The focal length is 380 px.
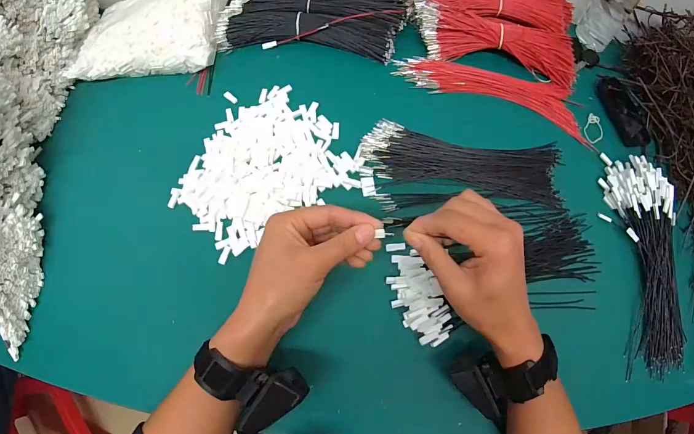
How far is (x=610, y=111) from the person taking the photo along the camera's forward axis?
17.54 inches

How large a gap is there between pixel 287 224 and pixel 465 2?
0.383 m

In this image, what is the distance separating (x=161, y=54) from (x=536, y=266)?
1.680ft

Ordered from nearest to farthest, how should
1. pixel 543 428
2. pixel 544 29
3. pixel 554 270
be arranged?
pixel 543 428 → pixel 554 270 → pixel 544 29

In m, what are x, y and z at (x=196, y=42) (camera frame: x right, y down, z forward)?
(-0.181, -0.223, 0.413)

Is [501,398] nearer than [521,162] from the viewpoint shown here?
Yes

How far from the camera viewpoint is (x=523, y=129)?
0.422 m

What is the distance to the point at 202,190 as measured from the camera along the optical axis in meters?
0.384

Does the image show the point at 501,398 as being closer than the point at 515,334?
No

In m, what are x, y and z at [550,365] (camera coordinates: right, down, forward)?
(0.176, 0.120, 0.270)

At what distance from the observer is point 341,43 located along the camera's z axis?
1.460 ft

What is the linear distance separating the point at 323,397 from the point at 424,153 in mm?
267

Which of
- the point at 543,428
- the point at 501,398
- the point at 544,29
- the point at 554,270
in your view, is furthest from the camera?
the point at 544,29

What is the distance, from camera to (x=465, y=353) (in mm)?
328

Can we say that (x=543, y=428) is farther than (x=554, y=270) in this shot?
No

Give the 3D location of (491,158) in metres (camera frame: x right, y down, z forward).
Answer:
(0.163, -0.067, 0.403)

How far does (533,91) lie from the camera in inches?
17.34

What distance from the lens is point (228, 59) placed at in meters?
0.446

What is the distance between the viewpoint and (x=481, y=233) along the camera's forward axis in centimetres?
25.6

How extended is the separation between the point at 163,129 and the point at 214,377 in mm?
303

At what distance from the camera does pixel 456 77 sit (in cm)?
43.4

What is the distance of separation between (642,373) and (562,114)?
0.348 metres

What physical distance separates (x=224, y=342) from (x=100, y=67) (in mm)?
418
